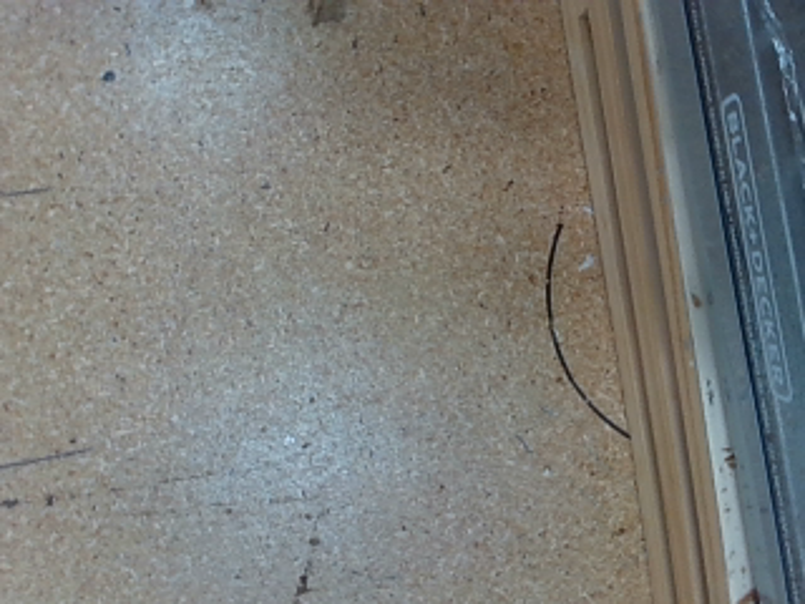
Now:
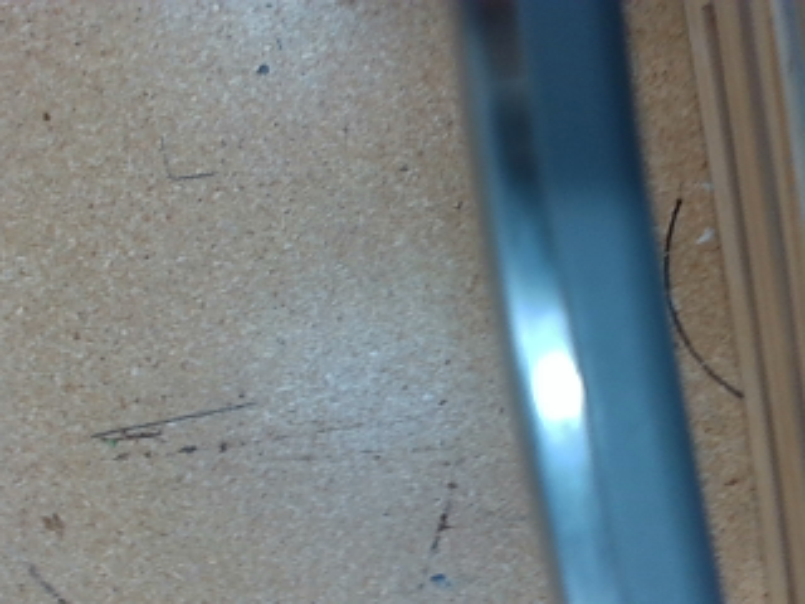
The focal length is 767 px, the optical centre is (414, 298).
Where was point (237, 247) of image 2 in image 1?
[73, 272]
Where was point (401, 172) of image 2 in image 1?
[262, 190]
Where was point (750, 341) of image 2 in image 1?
[635, 375]
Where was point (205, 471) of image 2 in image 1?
[27, 529]
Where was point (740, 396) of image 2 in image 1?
[627, 436]
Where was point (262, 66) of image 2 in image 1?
[108, 73]
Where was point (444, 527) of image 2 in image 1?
[303, 590]
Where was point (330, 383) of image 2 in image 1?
[177, 426]
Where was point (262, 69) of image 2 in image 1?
[108, 76]
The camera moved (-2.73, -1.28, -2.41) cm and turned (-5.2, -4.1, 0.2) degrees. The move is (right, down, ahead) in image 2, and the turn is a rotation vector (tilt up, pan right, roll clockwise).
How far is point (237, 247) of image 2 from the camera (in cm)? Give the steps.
Same point in image 1: (73, 272)
Lens distortion: small
Without the rotation = (73, 272) rotated by (5.2, 4.1, -0.2) degrees = (135, 205)
Disparity in x = 135 - 237 = -102 px
Pixels from centre = 135 - 414 = -279 px
Depth = (focal length * move right - pixels from centre * move ahead) / disparity = (767 * (-2.73) - (-279) * (-2.41)) / (-102) = (-2093.91 - 672.39) / (-102) = -2766.3 / (-102) = 27.1 cm
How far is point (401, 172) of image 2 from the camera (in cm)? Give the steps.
Same point in image 1: (262, 190)
Lens distortion: small
Without the rotation = (262, 190) rotated by (5.2, 4.1, -0.2) degrees = (316, 120)
Disparity in x = 316 - 401 = -85 px
Pixels from centre = 316 - 414 = -98 px
Depth = (focal length * move right - pixels from centre * move ahead) / disparity = (767 * (-2.73) - (-98) * (-2.41)) / (-85) = (-2093.91 - 236.18) / (-85) = -2330.09 / (-85) = 27.4 cm
